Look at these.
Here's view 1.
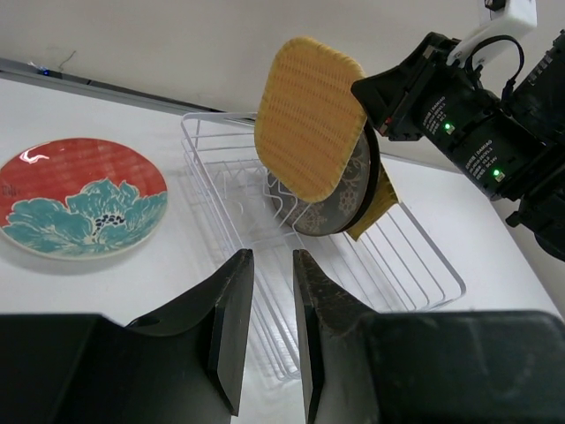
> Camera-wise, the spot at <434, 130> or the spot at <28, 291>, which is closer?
spot at <434, 130>
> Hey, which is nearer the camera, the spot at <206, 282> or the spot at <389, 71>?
spot at <206, 282>
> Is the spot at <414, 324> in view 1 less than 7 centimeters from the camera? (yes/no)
yes
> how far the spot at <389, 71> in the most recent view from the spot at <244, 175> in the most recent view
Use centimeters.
34.9
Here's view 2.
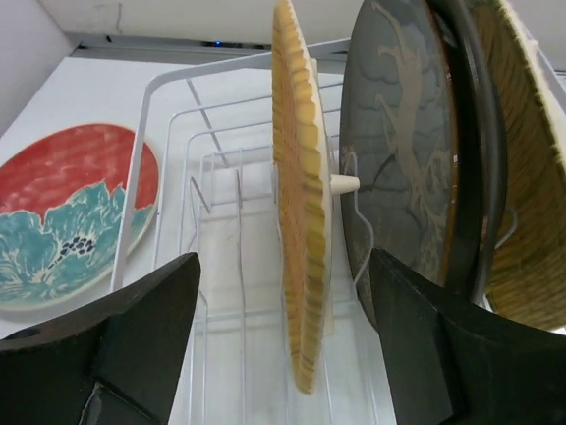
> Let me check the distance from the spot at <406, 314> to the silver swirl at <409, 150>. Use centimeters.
11.8
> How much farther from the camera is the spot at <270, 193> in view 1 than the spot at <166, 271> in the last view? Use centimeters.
49.3
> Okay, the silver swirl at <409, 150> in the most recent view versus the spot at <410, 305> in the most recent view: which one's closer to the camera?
spot at <410, 305> in the most recent view
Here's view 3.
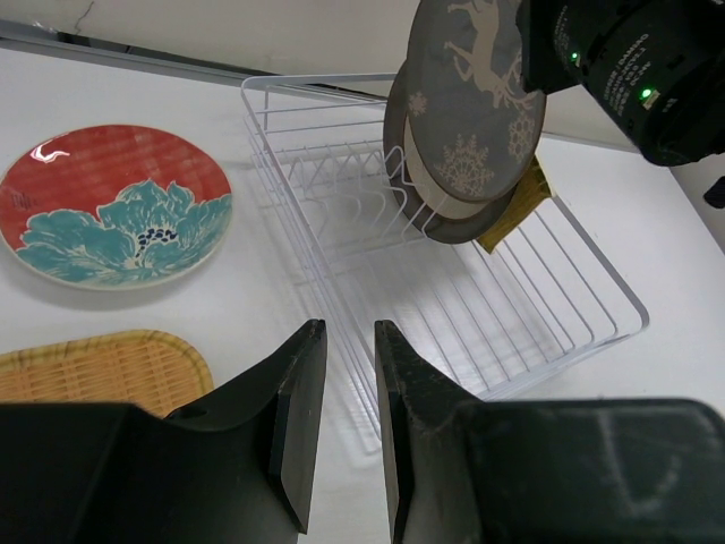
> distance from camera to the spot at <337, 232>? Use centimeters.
53.6
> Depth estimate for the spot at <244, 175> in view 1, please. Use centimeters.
63.5
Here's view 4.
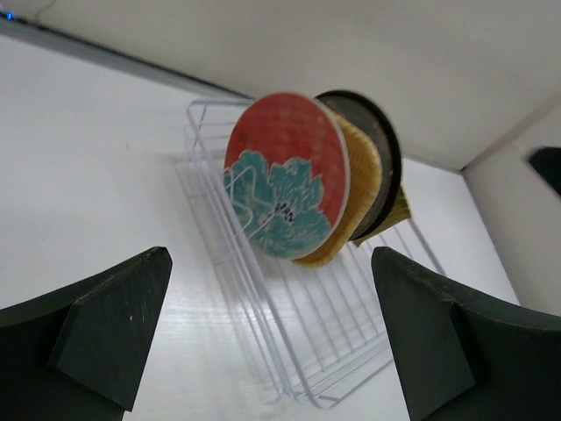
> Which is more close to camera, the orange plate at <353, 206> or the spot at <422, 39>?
orange plate at <353, 206>
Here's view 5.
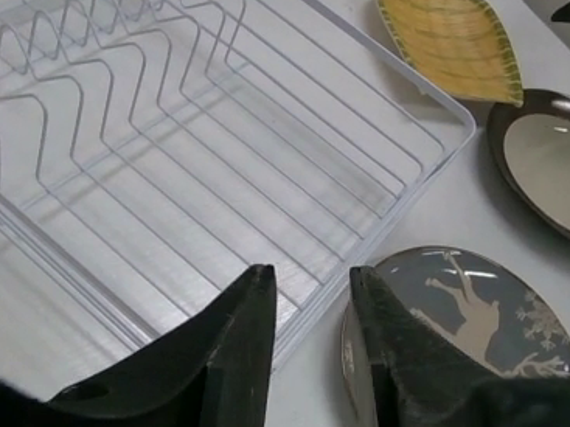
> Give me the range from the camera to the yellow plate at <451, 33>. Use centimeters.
71.1
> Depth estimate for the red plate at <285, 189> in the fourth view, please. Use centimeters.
43.7
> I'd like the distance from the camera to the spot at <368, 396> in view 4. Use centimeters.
48.5
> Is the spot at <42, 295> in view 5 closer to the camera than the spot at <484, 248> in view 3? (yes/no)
yes
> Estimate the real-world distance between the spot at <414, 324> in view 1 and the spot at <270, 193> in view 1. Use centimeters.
58.5
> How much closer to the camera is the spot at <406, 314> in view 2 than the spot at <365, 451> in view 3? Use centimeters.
30.9
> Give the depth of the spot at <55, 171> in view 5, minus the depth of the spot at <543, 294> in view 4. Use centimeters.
-31.5
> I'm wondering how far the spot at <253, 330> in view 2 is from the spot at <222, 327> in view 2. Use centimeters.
2.6
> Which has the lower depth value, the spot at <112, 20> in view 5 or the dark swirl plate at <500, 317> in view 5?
dark swirl plate at <500, 317> in view 5
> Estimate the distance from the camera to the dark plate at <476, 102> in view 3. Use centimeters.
41.8
